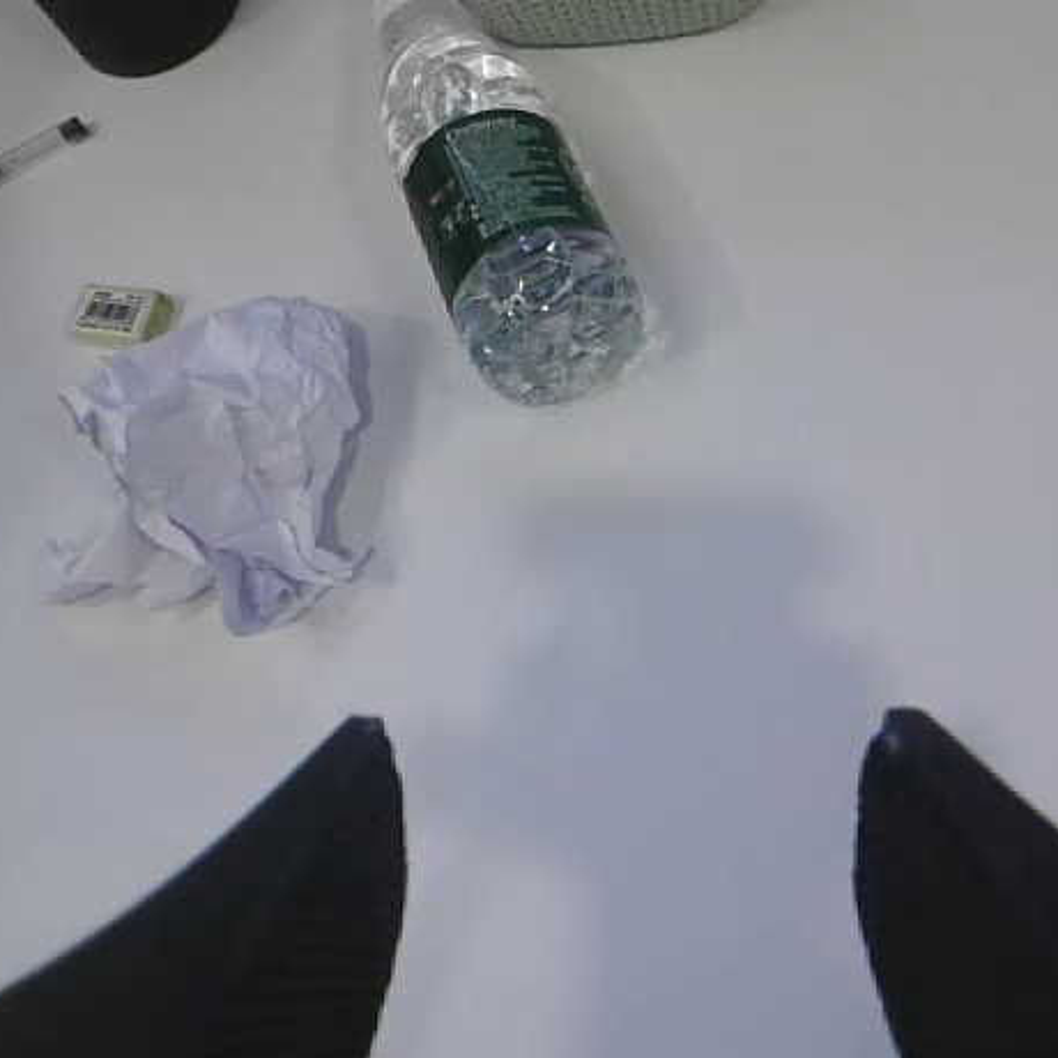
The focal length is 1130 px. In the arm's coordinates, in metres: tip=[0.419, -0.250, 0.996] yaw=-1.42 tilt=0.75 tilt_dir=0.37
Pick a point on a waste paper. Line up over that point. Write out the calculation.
Waste paper: at (224, 461)
Going straight down, the gripper lands at: (762, 819)
Error right in the image ≈ -0.156 m
Error up in the image ≈ 0.107 m
Image right, in the arm's axes = (cos(yaw), sin(yaw)) = (cos(-1.42), sin(-1.42)) = (0.150, -0.989)
Image up, in the arm's axes = (-sin(yaw), cos(yaw)) = (0.989, 0.150)
Move = error right * image right + error up * image up = -0.156 * (0.150, -0.989) + 0.107 * (0.989, 0.150) = (0.082, 0.170) m
Goal = tip + move = (0.419, -0.250) + (0.082, 0.170) = (0.501, -0.080) m
Distance to move = sqrt(0.082^2 + 0.170^2) = 0.189 m
Lined up to begin with (within 0.02 m)? 0.189 >= 0.02, so no
